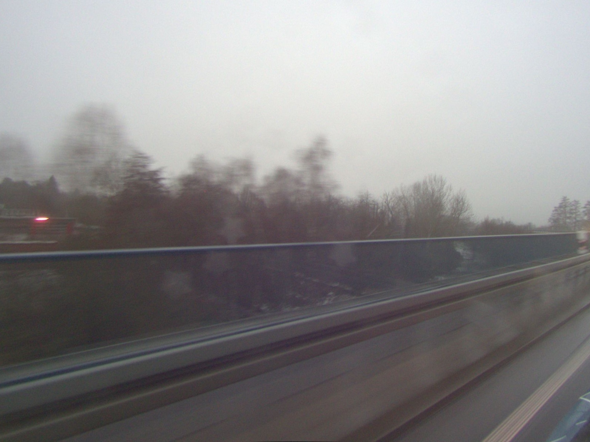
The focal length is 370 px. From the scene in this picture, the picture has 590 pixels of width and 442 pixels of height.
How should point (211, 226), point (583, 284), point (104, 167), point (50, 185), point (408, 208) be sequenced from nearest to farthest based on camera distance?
point (583, 284), point (50, 185), point (104, 167), point (211, 226), point (408, 208)

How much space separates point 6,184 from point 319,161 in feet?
77.7

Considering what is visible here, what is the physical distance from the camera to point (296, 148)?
2396 cm

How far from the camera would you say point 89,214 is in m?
21.7

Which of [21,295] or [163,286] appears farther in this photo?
[163,286]

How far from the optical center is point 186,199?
32254 millimetres

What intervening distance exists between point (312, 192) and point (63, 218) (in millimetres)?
15295

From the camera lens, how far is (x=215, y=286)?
26.3 metres

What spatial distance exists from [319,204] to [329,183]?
1.61 meters

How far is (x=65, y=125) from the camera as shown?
21.9m

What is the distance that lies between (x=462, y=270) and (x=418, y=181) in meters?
67.4

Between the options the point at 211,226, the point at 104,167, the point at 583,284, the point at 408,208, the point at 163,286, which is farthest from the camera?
the point at 408,208

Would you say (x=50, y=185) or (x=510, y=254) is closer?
(x=510, y=254)

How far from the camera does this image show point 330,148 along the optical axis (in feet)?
82.5

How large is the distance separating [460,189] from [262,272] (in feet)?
169

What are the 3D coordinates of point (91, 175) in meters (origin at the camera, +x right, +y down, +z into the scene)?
(-12.74, -2.72, 23.00)

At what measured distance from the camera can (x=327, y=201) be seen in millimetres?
25205

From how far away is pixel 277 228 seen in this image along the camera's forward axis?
81.8 ft

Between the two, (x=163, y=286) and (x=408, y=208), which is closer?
(x=163, y=286)

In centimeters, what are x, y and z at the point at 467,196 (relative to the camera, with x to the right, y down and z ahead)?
(3605, -499, 7596)

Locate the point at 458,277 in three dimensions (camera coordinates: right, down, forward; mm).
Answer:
(3132, 1034, 6973)

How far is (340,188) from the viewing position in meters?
25.9

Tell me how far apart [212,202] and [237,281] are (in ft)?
23.7
